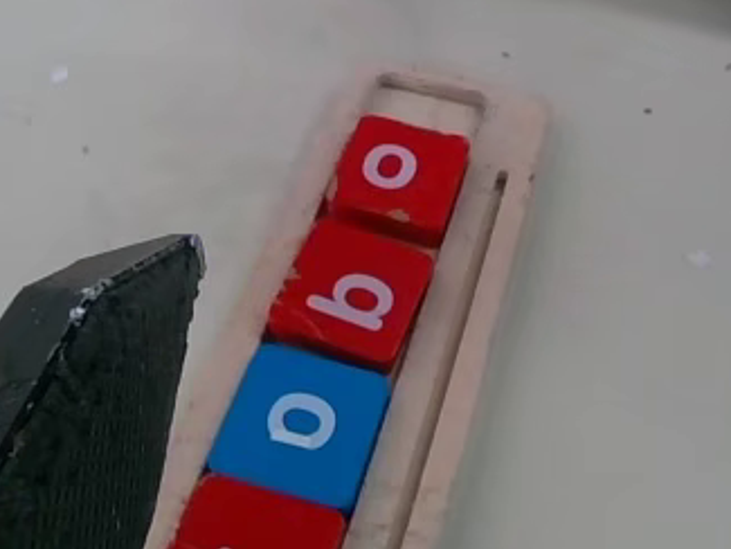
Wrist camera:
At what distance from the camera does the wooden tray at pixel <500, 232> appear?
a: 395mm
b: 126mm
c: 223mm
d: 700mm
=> c
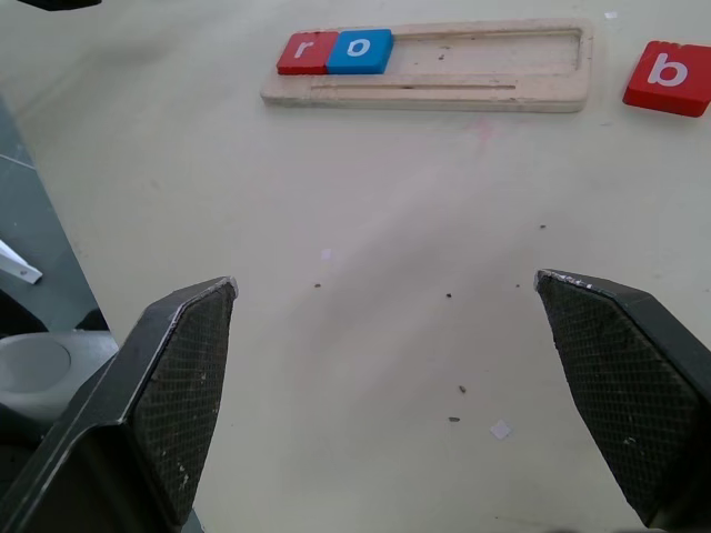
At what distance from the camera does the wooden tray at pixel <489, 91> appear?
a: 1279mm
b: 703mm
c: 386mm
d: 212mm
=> d
